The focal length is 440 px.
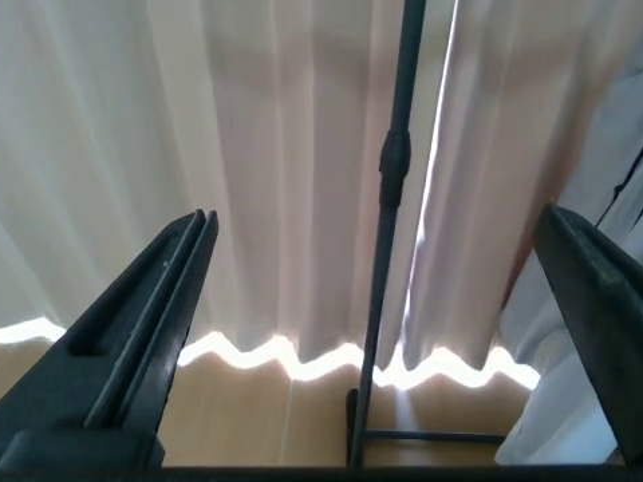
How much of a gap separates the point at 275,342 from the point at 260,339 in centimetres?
3.8

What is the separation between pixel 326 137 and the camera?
71.8 cm

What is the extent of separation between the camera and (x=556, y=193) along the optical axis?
0.763m

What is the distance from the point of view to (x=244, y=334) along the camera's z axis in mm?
1090

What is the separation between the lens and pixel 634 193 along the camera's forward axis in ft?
1.435

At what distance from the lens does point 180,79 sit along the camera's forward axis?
685mm

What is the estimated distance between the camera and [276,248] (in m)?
0.895

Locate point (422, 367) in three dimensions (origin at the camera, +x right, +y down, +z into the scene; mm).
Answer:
(277, 345, 1163)

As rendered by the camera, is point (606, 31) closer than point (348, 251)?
Yes

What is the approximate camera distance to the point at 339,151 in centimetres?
73.5

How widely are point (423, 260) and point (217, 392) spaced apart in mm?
605

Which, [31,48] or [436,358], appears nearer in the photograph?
[31,48]

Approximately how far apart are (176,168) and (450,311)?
0.674m

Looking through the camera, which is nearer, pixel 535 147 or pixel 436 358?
pixel 535 147

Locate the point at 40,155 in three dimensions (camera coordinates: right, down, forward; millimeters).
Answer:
(-509, -155, 803)

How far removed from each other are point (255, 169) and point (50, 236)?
497 mm

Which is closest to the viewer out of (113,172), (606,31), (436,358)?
(606,31)

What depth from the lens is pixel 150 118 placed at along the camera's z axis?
2.413 ft

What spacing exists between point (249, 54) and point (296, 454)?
82.7cm

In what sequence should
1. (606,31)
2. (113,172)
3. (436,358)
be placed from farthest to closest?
(436,358), (113,172), (606,31)

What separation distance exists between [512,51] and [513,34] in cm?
2.6

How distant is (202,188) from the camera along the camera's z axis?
0.817 metres

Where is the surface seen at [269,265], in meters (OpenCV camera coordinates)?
(-0.108, 0.052, 0.928)
